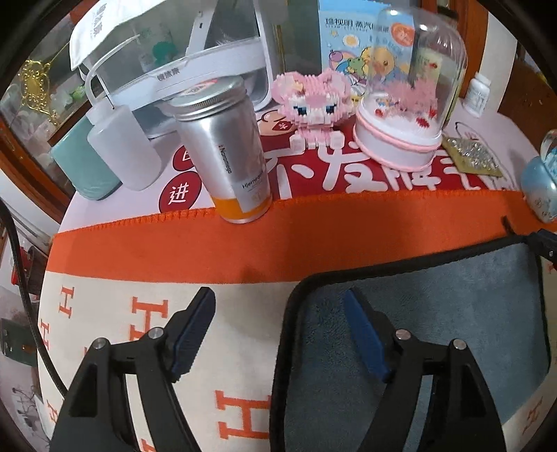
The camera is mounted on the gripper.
Q: Estimate the camera's range to the point at <417, 322>. Report lengths in inches.
A: 4.6 inches
Q: Under 3.8 inches from the camera, the point at <164, 184>? Yes or no?
A: No
Q: From the viewpoint of this shot, is the point at <417, 106> under 4 inches away? Yes or no?
A: No
Q: As seen in the photo, which lies farther from the camera: the point at <182, 274> or the point at <310, 336>?
A: The point at <182, 274>
Q: Please report the distance between the lens and the point at <182, 270>. Report lengths in inches.
A: 6.8 inches
Q: Quick one: depth of the point at <233, 213>? Report lengths in inches.
A: 6.8 inches
